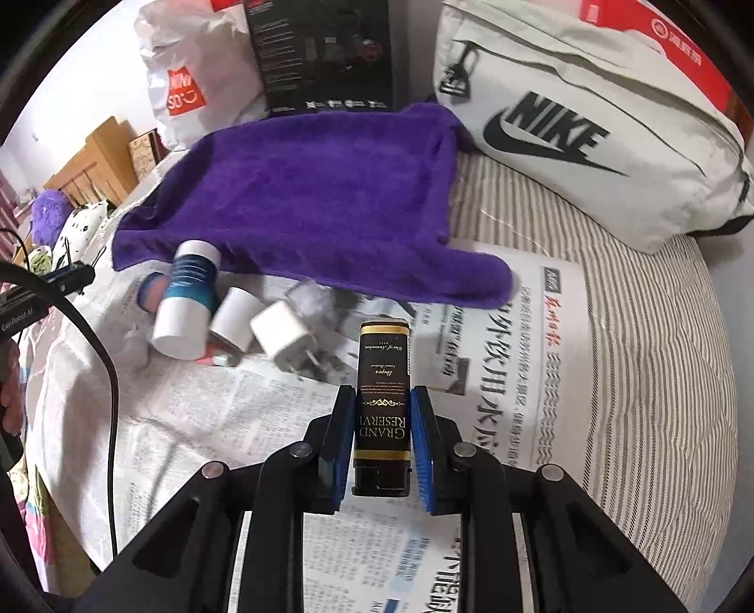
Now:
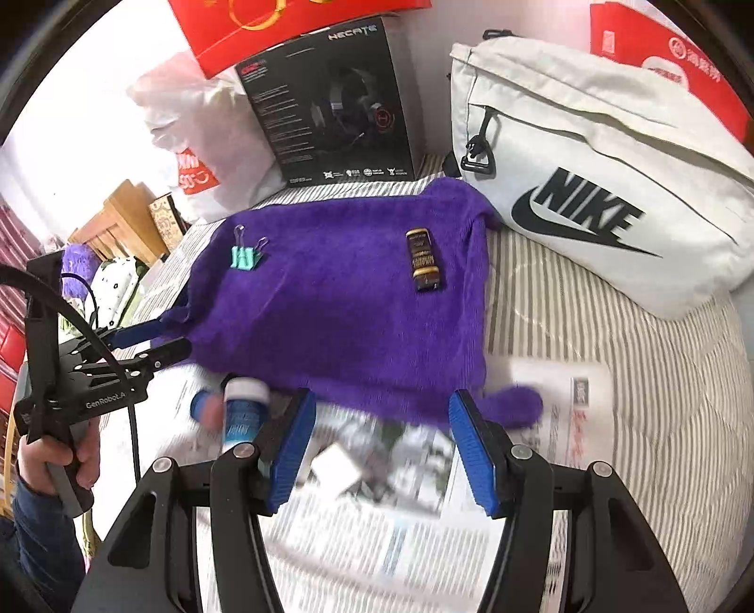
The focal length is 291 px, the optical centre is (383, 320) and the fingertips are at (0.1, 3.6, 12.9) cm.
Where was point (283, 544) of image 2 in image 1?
[210, 433]
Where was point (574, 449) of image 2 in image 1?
[550, 334]
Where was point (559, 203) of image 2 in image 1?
[528, 122]
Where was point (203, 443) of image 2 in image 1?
[142, 323]
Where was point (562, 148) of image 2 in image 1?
[534, 77]
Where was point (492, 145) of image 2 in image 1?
[469, 73]
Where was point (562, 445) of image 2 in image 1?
[536, 327]
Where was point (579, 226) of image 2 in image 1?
[547, 144]
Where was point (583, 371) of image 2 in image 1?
[553, 263]
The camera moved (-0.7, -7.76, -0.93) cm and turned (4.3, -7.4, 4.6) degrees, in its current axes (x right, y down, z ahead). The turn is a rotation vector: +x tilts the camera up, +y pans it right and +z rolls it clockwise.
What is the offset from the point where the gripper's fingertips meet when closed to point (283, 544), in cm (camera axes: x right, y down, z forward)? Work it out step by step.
In image 1: (210, 433)
Lens distortion: too large to triangulate
Estimated depth ≈ 15.9 cm
Right of the camera ≈ -7.4 cm
Down from the camera ≈ 16.6 cm
From the fingertips = (right, down, depth) - fingertips = (-7.4, 16.6, 15.9) - (0.1, 3.6, 12.9) = (-7.5, 13.0, 3.0) cm
If I closed now, would that point be between the fingertips? no
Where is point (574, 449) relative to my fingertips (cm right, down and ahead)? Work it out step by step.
In image 1: (550, 334)
Lens distortion: too large to triangulate
Estimated depth ≈ 15.4 cm
Right of the camera ≈ 13.2 cm
Down from the camera ≈ 8.9 cm
From the fingertips = (right, down, depth) - fingertips = (13.2, 8.9, 15.4) - (0.1, 3.6, 12.9) = (13.1, 5.3, 2.5) cm
If I closed now, would that point be between the fingertips? no
